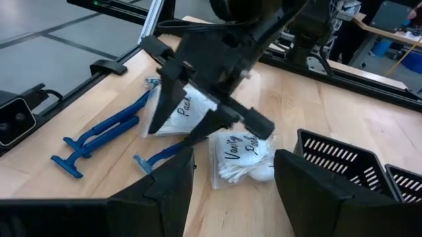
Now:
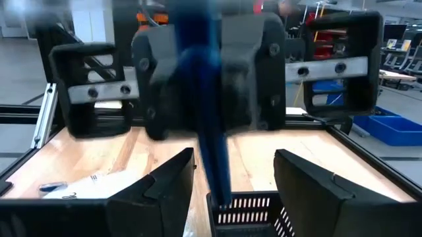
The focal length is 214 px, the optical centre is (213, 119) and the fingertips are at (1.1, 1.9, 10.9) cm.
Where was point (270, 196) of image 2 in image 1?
[359, 153]
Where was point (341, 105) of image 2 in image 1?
out of view
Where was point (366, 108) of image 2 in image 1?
out of view
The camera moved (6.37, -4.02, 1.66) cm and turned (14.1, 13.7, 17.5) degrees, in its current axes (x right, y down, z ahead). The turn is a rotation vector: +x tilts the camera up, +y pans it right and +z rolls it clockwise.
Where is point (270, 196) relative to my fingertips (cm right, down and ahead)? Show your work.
Match in image 1: (359, 153)
Lens distortion: small
Corrected for the turn = (359, 153) rotated by (-14.1, -13.7, -17.5) degrees = (309, 166)
Parallax in x = 309 − 270 = 39 px
Pixels from centre = 309 − 213 = 96 px
Depth = (focal length × move right − pixels from centre × move ahead) / parallax = (214 × 6.37 − 96 × 1.66) / 39 = (1363.18 − 159.36) / 39 = 1203.82 / 39 = 30.9 cm
Right of the camera ≈ 8.3 cm
Down from the camera ≈ 11.2 cm
From the fingertips = (right, down, depth) − fingertips = (8.3, 11.2, 30.9) − (1.1, 1.9, 10.9) = (7.2, 9.3, 20.0) cm
Would the fingertips close on that exact spot? no
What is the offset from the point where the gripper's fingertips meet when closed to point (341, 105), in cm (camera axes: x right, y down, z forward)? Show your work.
Match in image 1: out of view, so can't triangulate
Estimated depth ≈ 12.9 cm
Right of the camera = (x − centre x) × depth / focal length = (341 − 213) × 12.9 / 214 = 7.7 cm
Down from the camera = (y − centre y) × depth / focal length = (105 − 119) × 12.9 / 214 = -0.8 cm
From the fingertips = (right, down, depth) − fingertips = (7.7, -0.8, 12.9) − (1.1, 1.9, 10.9) = (6.6, -2.7, 2.0) cm
Would the fingertips close on that exact spot? no
